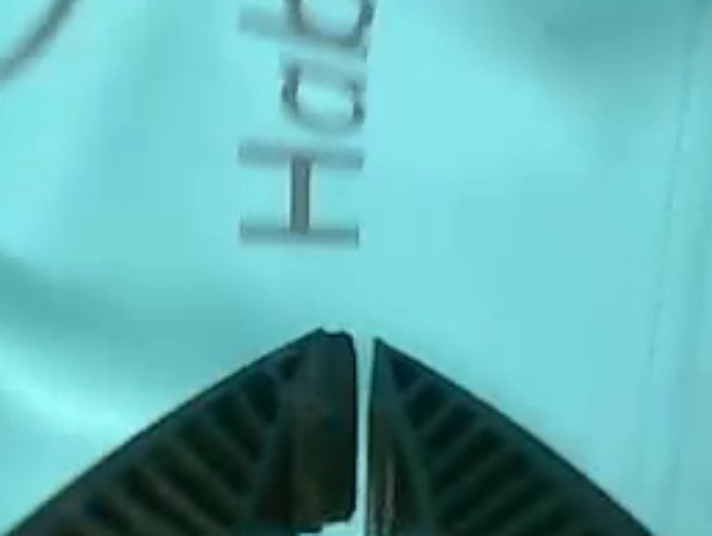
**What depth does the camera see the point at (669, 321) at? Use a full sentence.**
The point at (669, 321) lies at roughly 19.4 cm from the camera.

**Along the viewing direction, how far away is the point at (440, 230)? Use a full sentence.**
The camera is separated from the point at (440, 230) by 18.9 cm.

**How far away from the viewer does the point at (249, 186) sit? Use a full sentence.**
Along the camera's viewing axis, the point at (249, 186) is 18.9 cm out.

